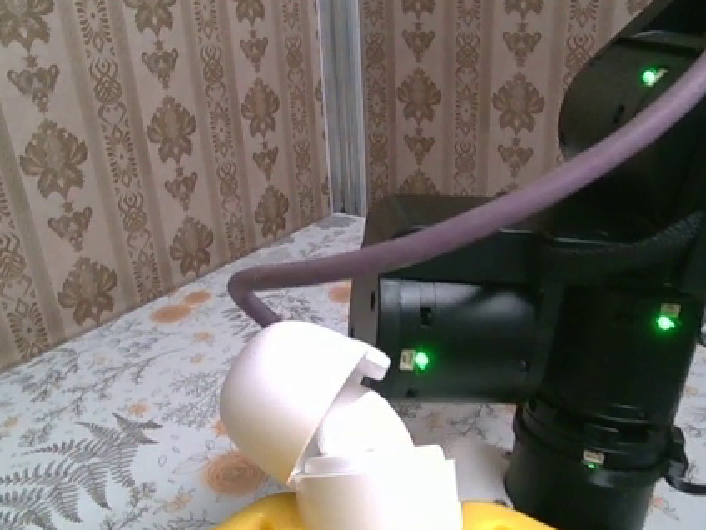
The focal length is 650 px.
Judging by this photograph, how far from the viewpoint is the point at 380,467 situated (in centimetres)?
7.4

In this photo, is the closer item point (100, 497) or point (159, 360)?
point (100, 497)

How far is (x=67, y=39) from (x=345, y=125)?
1.341 feet

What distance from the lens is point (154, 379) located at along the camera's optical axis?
1.816 ft

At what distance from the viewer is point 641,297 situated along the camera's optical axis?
21.0 cm

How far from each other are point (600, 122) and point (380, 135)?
735 mm

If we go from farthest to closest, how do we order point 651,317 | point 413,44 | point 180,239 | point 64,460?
point 413,44, point 180,239, point 64,460, point 651,317

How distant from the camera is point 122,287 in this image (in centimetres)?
71.2

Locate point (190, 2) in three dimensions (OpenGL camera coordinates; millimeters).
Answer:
(-175, 283, -719)

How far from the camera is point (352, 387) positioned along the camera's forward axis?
8.8 cm

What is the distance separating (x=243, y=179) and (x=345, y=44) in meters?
0.24

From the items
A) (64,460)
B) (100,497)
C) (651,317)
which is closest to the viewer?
(651,317)

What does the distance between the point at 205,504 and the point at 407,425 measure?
15.3 centimetres

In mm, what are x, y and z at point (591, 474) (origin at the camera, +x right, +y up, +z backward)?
(87, -76, -228)

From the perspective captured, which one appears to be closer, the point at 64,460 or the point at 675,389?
the point at 675,389

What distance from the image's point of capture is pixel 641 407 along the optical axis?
0.22 metres

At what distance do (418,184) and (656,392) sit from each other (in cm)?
72.2

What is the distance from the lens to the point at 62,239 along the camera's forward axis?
0.65 m

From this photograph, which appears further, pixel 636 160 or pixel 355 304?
pixel 355 304

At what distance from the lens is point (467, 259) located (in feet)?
0.66

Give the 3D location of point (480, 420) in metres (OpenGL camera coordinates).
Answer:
(0.095, -0.116, -0.475)

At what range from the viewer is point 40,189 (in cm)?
62.0

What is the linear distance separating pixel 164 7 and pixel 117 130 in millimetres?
139
